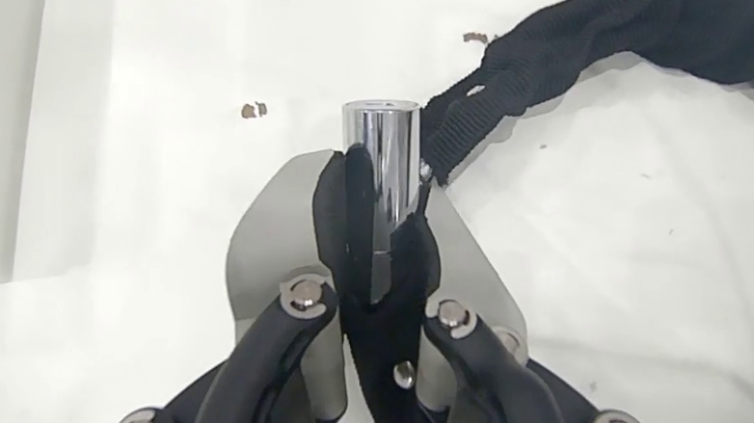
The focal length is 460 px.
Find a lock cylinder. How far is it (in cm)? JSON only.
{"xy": [382, 144], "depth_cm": 11.0}
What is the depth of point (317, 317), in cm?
8.2
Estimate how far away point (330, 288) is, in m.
0.087
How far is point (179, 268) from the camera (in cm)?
15.2
